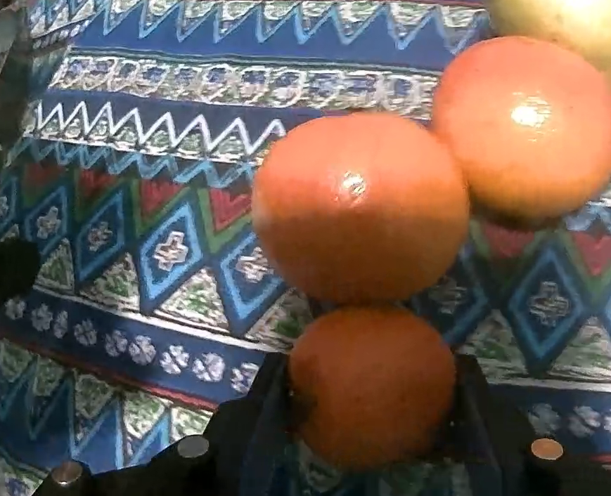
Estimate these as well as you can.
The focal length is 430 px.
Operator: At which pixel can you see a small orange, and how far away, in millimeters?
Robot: (372, 386), 95 mm
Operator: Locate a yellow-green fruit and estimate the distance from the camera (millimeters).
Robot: (577, 11), 117 mm
